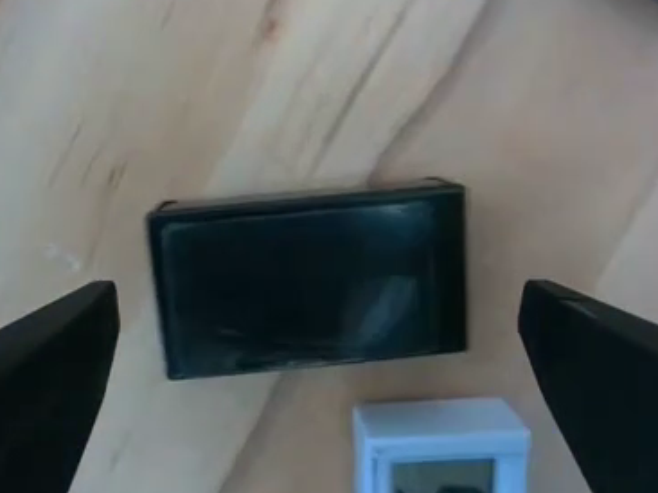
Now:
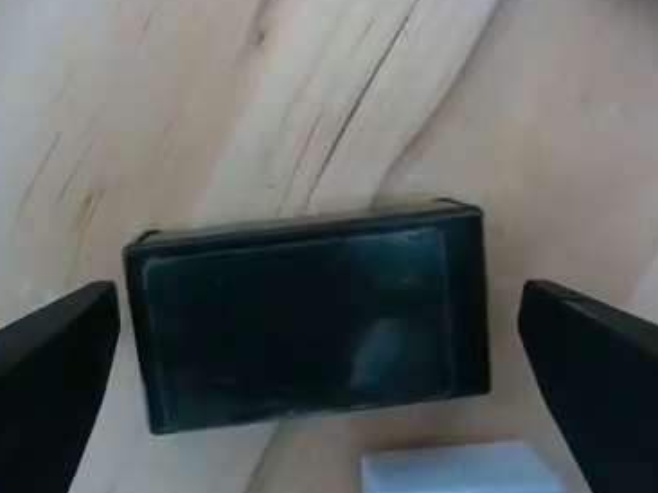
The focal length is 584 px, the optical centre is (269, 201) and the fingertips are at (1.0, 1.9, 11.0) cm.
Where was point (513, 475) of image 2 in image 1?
[488, 427]
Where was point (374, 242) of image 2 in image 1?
[369, 213]
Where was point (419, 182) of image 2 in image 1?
[411, 161]
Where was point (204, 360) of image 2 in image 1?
[216, 314]
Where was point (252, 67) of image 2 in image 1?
[262, 55]
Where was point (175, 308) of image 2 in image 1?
[190, 268]
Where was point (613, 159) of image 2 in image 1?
[589, 145]
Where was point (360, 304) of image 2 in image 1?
[354, 268]
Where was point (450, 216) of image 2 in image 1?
[437, 193]
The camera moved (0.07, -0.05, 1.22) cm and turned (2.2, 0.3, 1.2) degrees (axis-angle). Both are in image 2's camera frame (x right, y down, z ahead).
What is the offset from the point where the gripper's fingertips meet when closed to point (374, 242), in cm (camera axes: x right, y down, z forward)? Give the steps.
Same point in image 1: (369, 213)
Lens distortion: small
Corrected for the turn = (369, 213) rotated by (-2.2, -0.3, -1.2) degrees = (366, 233)
Disparity in y = 233 − 242 = -9 px, too small to triangulate
Estimated depth ≈ 9.6 cm
Right of the camera = (x − centre x) × depth ÷ focal length = (374 − 269) × 9.6 ÷ 584 = 1.7 cm
Down from the camera = (y − centre y) × depth ÷ focal length = (242 − 201) × 9.6 ÷ 584 = 0.7 cm
From the fingertips = (right, down, depth) − fingertips = (1.7, 0.7, 9.6) − (1.0, 1.9, 11.0) = (0.7, -1.2, -1.4) cm
Between the fingers? maybe
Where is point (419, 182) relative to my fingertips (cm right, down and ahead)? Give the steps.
Same point in image 1: (411, 161)
Lens distortion: small
Corrected for the turn = (411, 161) rotated by (-2.2, -0.3, -1.2) degrees = (407, 181)
Disparity in x = 407 − 419 = -12 px
Pixels from centre = 407 − 269 = 138 px
Depth = (focal length × move right − pixels from centre × move ahead) ÷ disparity = (584 × 0.07 − 138 × 1.22) ÷ (-12) = (40.88 − 168.36) ÷ (-12) = -127.48 ÷ (-12) = 10.6 cm
Right of the camera = (x − centre x) × depth ÷ focal length = (419 − 269) × 10.6 ÷ 584 = 2.7 cm
Down from the camera = (y − centre y) × depth ÷ focal length = (182 − 201) × 10.6 ÷ 584 = -0.3 cm
From the fingertips = (right, down, depth) − fingertips = (2.7, -0.3, 10.6) − (1.0, 1.9, 11.0) = (1.7, -2.2, -0.4) cm
Between the fingers? no
